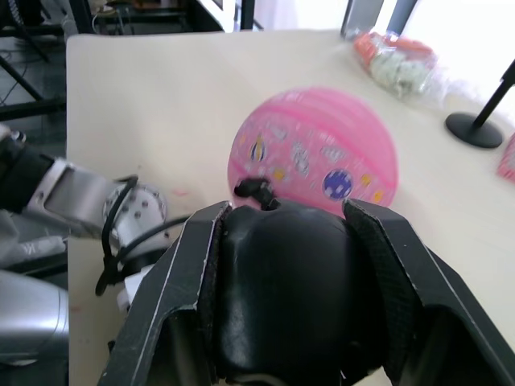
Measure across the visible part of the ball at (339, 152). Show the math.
True size: about 16.3 cm
Edges: (237, 132), (398, 165)
Apparent size = sqrt((398 - 237)^2 + (165 - 132)^2) = 164 px
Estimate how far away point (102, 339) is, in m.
0.285
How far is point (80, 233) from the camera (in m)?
0.293
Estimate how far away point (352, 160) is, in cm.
26.9
